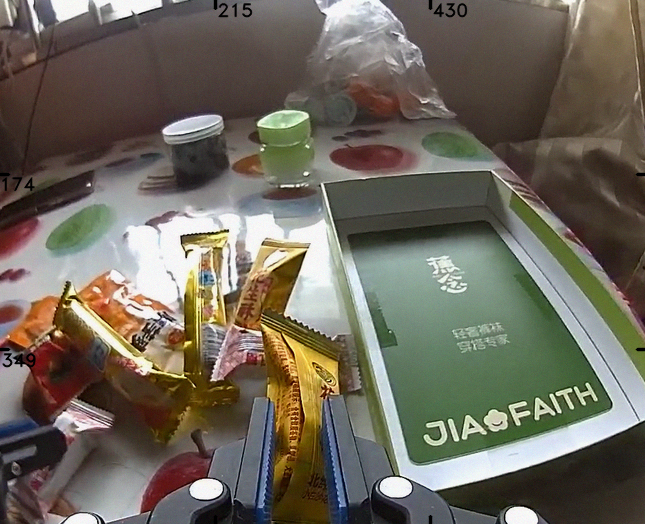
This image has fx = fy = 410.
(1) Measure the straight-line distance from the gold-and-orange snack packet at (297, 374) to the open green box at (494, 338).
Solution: around 14 cm
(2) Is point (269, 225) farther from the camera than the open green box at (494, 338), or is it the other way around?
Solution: point (269, 225)
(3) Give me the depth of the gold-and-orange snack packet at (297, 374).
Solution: around 13 cm
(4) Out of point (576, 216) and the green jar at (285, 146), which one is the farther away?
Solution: point (576, 216)
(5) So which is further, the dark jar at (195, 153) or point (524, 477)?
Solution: the dark jar at (195, 153)
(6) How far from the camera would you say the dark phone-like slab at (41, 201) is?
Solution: around 44 cm
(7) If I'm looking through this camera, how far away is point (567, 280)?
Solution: around 23 cm
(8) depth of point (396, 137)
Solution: around 50 cm
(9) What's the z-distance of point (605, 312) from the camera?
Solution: around 19 cm
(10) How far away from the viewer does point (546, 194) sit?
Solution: around 58 cm
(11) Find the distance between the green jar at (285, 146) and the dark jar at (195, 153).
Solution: around 11 cm
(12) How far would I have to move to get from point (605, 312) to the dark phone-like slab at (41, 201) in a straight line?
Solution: around 59 cm
